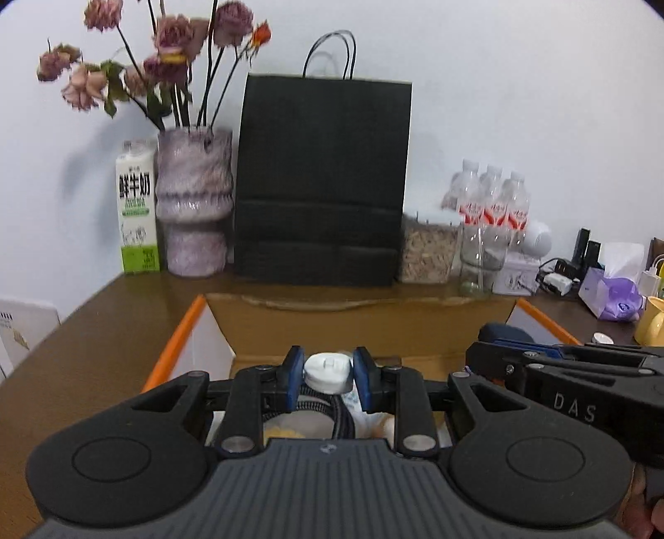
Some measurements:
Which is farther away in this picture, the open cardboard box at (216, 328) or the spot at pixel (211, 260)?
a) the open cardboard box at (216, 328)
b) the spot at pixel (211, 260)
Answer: b
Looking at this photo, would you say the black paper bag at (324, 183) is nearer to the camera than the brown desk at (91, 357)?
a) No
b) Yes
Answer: a
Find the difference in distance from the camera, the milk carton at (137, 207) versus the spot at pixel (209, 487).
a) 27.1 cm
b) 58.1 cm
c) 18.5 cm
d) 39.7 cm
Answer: d
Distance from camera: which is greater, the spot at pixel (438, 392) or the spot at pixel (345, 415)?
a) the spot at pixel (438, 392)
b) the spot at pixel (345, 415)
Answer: b
